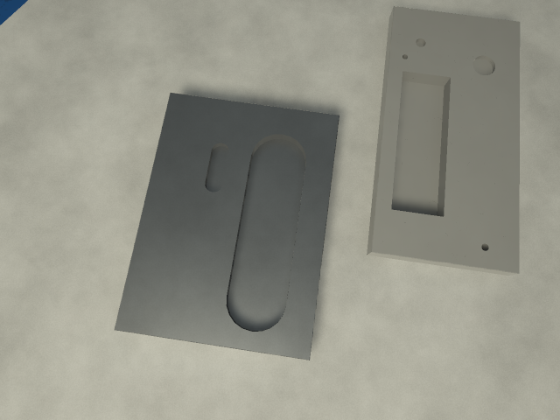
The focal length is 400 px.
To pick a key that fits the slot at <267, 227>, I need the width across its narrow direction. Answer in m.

0.041m

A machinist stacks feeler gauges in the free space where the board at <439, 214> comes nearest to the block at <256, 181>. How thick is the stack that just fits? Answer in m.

0.035m

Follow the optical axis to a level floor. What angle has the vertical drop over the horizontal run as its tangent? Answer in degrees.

76°

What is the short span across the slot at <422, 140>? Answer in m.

0.038m

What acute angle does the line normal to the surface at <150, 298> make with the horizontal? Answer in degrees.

90°

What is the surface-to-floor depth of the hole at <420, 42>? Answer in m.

0.005m

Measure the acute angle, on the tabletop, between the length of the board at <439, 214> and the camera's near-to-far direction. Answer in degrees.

8°

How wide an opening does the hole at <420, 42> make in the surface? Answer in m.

0.008m

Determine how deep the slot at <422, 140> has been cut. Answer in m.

0.014m

